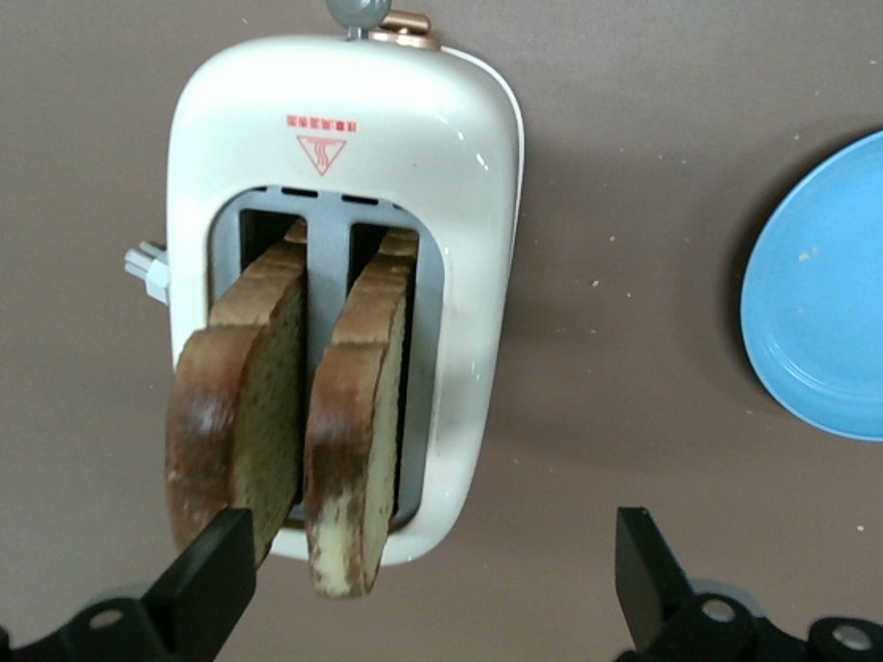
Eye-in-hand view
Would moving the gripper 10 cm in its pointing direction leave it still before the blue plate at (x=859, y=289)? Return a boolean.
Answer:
true
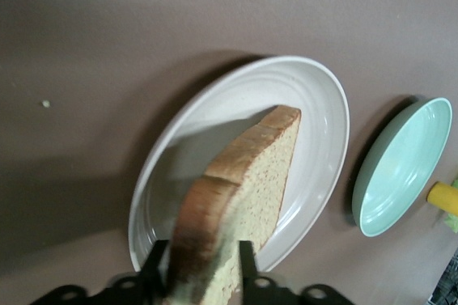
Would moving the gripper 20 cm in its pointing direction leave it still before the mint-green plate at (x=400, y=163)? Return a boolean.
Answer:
true
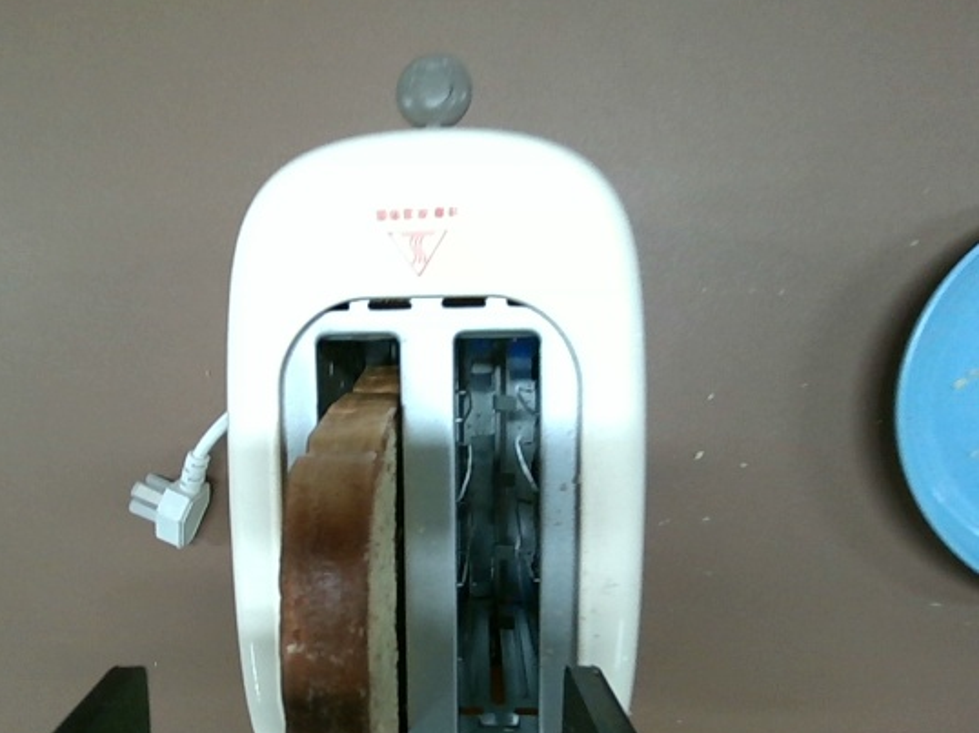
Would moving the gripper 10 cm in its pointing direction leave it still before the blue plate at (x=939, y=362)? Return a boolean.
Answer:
true
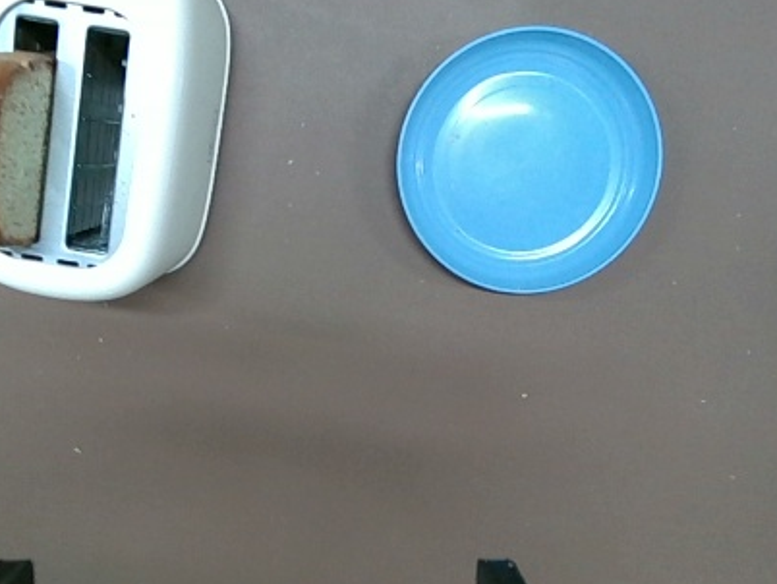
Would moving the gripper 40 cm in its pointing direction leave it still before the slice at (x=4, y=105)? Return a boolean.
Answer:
false
